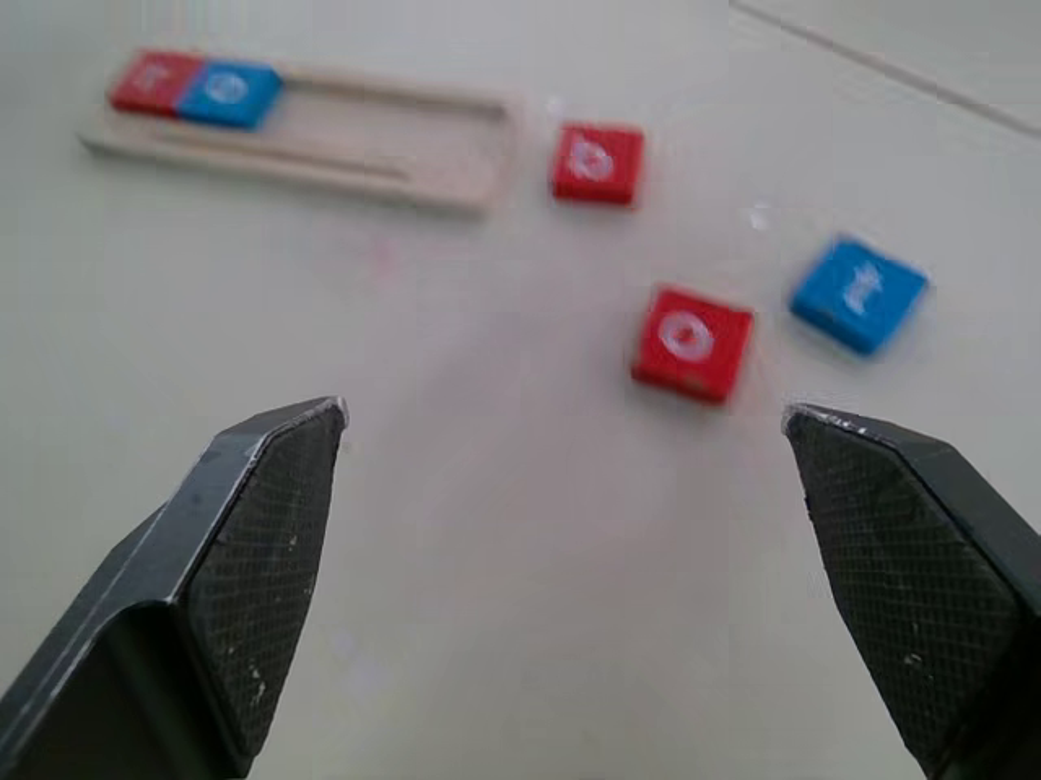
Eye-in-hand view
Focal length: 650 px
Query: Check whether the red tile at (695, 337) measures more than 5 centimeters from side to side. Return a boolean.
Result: False
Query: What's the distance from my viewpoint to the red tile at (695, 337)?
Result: 0.189 meters or so.
